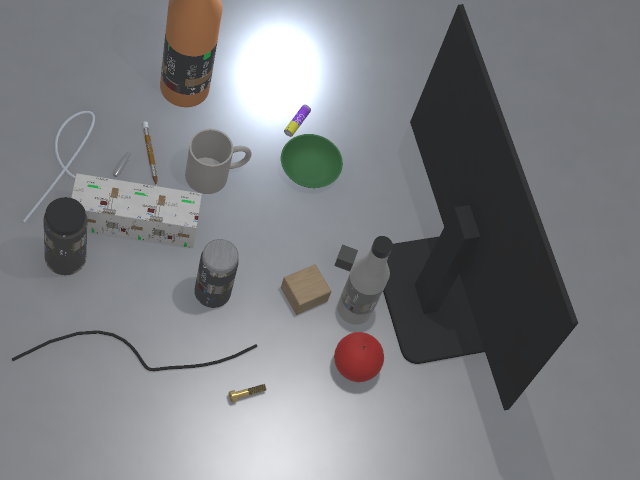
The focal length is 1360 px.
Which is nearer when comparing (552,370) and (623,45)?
(552,370)

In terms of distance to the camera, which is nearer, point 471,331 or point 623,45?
point 471,331

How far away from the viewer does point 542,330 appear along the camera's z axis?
6.147ft

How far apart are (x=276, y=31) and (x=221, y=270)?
1.943ft

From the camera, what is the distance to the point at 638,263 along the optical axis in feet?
7.860

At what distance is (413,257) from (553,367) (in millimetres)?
298

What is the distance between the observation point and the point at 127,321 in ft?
7.172

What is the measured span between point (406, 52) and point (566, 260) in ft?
1.621

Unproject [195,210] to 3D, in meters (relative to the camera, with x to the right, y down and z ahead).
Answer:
(-0.203, -0.048, 2.217)

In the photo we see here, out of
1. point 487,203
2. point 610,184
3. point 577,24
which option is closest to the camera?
point 487,203

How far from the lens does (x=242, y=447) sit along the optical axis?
2.119m

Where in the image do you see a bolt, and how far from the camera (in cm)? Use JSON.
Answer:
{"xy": [246, 392], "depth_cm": 214.7}

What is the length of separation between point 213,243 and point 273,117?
378 millimetres

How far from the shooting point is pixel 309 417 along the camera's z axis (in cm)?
216.1

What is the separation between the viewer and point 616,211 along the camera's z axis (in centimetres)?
243.9

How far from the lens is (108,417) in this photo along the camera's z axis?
2.106m

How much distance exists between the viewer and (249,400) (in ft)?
7.078

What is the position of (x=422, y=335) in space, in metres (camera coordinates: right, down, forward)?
(0.170, 0.158, 2.250)
